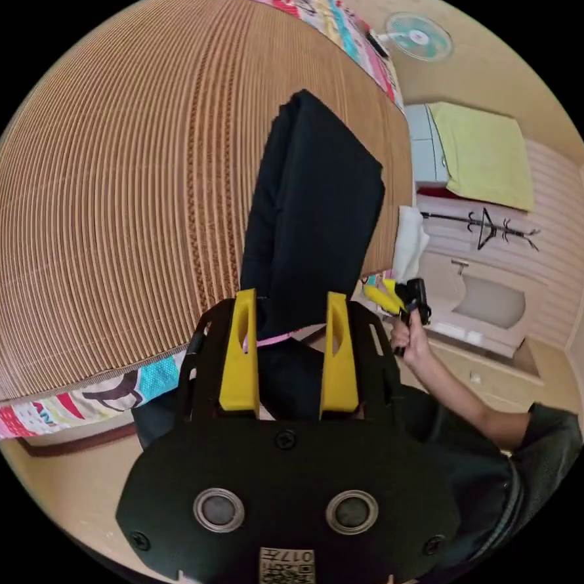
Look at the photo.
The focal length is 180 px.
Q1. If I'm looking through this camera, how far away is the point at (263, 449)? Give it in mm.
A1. 43 millimetres

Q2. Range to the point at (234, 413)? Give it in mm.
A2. 60 millimetres

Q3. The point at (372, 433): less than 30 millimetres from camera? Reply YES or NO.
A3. NO

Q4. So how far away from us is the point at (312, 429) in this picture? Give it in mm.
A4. 48 millimetres

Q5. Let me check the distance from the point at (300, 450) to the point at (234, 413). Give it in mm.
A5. 30 millimetres

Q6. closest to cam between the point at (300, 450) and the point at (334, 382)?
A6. The point at (300, 450)

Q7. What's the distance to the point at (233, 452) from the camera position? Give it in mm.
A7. 41 millimetres

